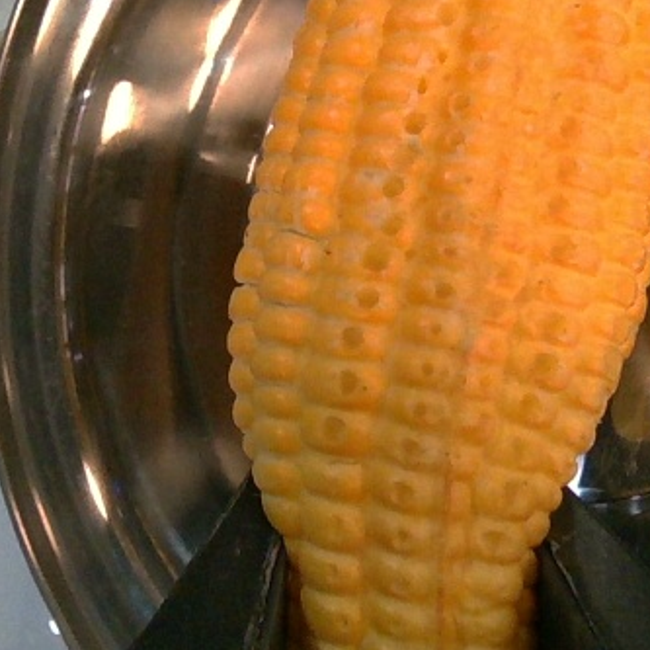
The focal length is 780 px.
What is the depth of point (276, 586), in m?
0.07
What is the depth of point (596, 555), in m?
0.07
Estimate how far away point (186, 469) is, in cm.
19.5
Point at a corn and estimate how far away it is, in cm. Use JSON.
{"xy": [459, 203], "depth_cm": 7.3}
